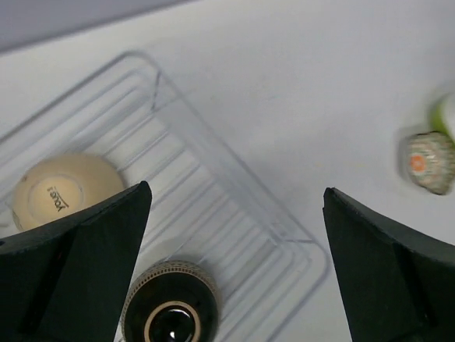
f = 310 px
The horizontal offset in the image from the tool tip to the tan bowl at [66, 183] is 16.3 cm left.
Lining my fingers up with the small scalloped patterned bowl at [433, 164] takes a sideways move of 28.9 cm right.
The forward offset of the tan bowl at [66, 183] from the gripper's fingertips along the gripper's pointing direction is 7.5 cm.
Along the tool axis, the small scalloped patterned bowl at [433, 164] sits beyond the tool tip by 21.0 cm.
